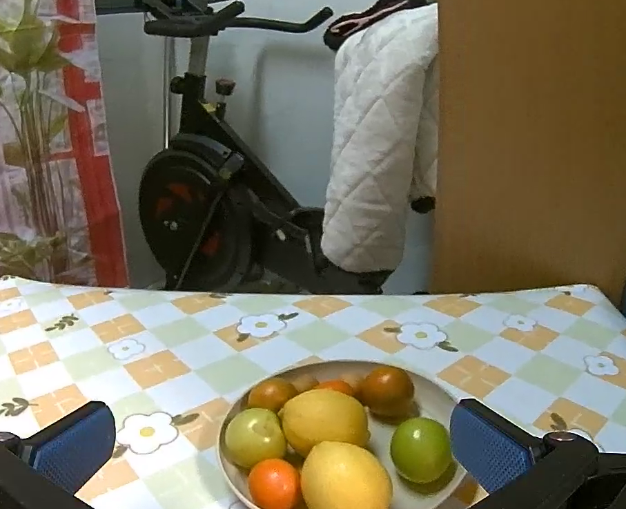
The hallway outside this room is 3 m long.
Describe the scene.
A plate of assorted fruit sits on a table with a checked, floral cloth, between the two fingers of a gripper. Behind the table there is an exercise bike with a quilted garment hanging over it. A patterned curtain hangs on the left.
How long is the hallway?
3 m
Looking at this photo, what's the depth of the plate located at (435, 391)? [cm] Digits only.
42.6
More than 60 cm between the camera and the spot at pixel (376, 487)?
Nope
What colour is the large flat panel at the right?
Brown
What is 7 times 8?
7 times 8 is 56.
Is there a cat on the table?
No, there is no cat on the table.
